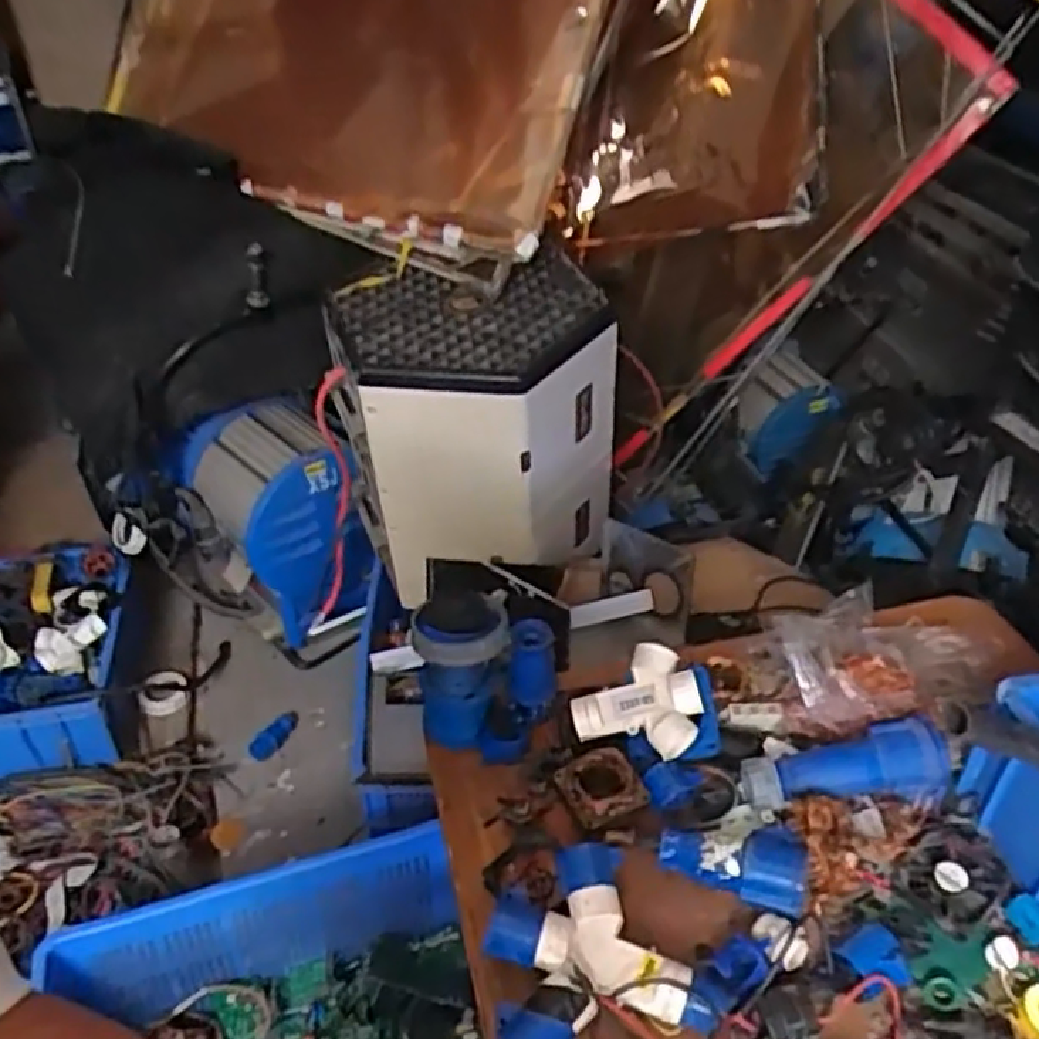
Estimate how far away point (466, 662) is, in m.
1.001
